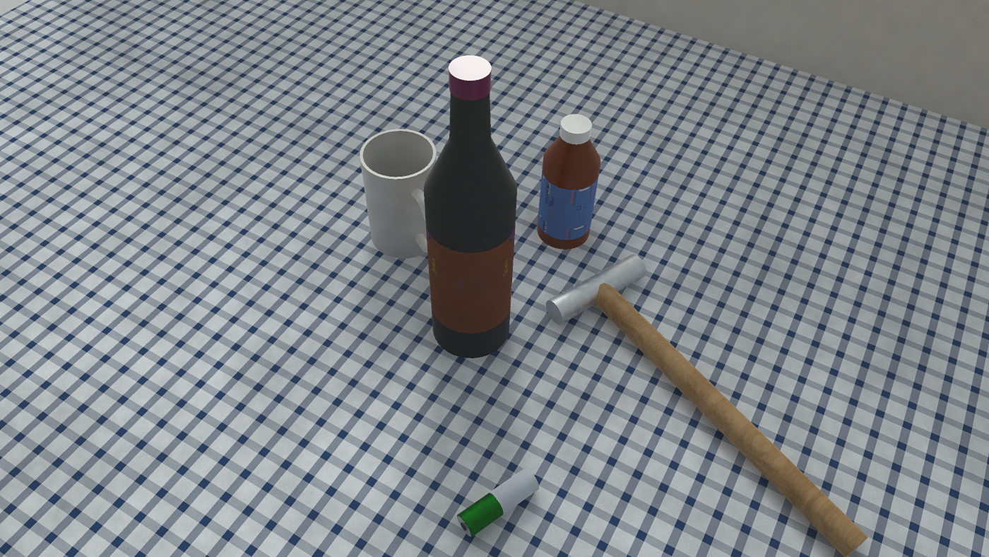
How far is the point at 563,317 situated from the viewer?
0.770 meters

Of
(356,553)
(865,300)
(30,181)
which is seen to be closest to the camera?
(356,553)

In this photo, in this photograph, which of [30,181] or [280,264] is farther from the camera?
[30,181]

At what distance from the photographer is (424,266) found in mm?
833

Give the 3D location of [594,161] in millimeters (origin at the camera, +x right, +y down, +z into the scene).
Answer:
(99, -115, 779)

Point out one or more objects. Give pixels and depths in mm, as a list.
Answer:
- battery [497,502]: 642 mm
- bottle [470,222]: 617 mm

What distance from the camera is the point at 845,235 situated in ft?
2.872

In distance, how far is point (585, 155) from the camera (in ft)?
2.527

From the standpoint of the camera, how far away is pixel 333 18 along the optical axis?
113.8 centimetres

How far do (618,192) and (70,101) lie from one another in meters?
0.699

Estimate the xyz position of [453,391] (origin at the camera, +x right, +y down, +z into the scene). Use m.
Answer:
(-0.038, 0.105, 0.734)

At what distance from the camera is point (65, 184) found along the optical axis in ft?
2.961

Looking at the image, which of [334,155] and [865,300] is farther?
[334,155]

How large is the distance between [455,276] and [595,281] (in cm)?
17.9

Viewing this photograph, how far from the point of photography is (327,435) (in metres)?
0.701

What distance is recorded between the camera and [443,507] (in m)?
0.660

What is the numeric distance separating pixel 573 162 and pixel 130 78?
63.3 centimetres

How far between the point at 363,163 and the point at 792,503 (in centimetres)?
49.3
